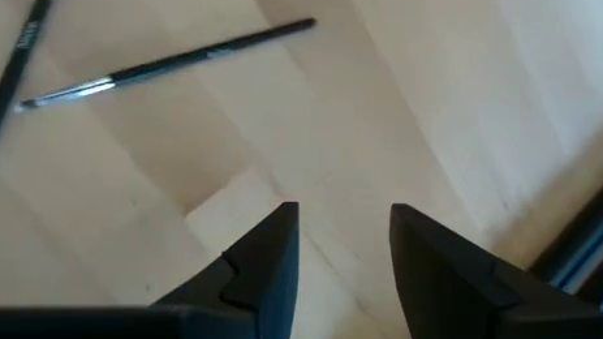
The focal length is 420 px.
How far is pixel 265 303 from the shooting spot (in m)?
0.07

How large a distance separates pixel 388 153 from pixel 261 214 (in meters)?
0.08

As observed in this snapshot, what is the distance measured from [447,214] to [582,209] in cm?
13.2

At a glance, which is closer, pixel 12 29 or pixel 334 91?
pixel 12 29

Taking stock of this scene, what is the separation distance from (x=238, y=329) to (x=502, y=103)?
274 mm

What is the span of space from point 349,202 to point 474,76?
11.7 cm

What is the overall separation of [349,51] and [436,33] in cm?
6.1

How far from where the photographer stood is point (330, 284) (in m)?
0.25

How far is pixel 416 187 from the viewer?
260 mm

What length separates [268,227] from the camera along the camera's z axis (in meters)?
0.09

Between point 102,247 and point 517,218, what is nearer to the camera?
point 102,247

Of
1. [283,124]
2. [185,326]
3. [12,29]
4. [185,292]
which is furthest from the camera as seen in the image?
[283,124]

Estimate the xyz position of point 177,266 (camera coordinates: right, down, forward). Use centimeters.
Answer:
(-6.1, 4.8, 21.3)

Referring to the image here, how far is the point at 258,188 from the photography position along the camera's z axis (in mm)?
223

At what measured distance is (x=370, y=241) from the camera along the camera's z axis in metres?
0.25

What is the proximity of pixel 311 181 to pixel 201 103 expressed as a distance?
0.07m

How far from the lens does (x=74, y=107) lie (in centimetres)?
18.6

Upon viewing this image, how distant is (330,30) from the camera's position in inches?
8.87

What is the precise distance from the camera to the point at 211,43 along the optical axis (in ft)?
0.67

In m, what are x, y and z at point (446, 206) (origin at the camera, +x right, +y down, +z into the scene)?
(0.093, 0.024, 0.271)

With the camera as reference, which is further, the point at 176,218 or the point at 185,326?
the point at 176,218

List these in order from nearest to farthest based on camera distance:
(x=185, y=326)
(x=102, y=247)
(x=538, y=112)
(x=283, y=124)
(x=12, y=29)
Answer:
(x=185, y=326) → (x=12, y=29) → (x=102, y=247) → (x=283, y=124) → (x=538, y=112)

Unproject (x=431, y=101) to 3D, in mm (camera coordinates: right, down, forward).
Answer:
(80, -42, 256)
